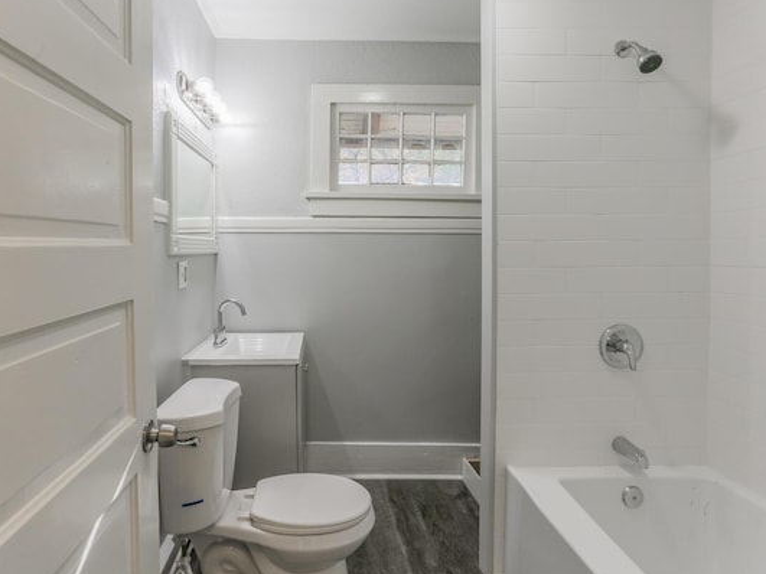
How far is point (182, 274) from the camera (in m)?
2.021
